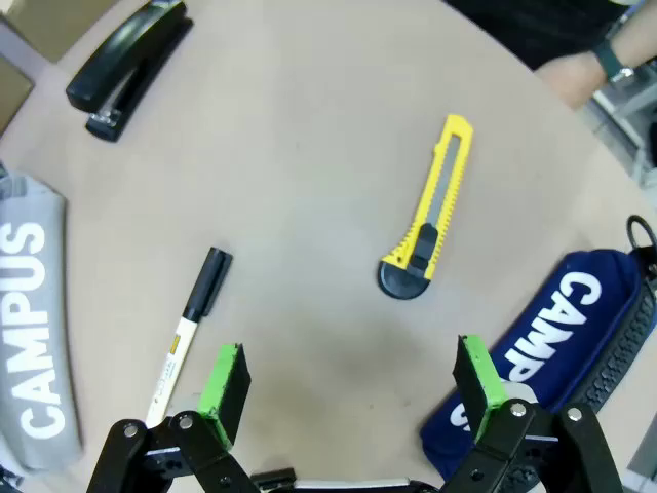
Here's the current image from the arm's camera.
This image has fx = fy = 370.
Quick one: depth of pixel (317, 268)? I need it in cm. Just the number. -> 24.6
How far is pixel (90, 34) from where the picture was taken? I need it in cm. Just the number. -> 24.4
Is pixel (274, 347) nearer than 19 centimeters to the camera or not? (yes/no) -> no
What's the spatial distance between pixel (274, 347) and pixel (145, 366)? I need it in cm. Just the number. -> 9.2
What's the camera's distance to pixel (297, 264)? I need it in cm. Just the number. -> 24.4
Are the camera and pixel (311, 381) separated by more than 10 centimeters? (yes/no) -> yes
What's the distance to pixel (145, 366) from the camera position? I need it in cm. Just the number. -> 22.5
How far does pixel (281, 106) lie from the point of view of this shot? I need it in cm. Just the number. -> 25.5
